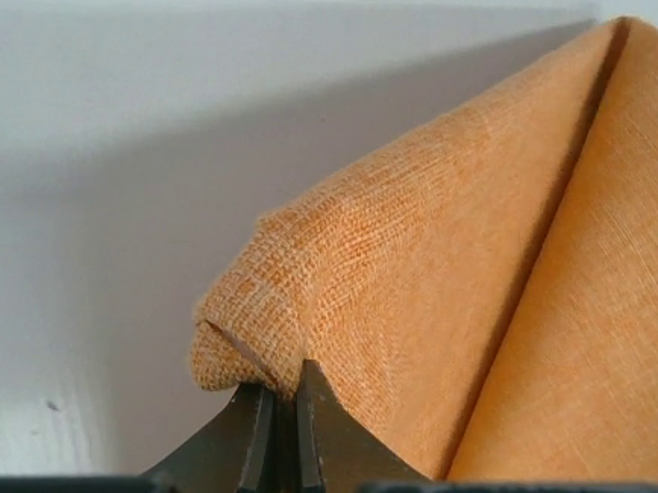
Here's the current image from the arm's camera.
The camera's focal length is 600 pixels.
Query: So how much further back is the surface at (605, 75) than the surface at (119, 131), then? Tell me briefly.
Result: 65 mm behind.
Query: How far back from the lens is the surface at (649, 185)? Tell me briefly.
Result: 294 mm, roughly.
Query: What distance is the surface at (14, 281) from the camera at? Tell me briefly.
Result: Maybe 230 mm.
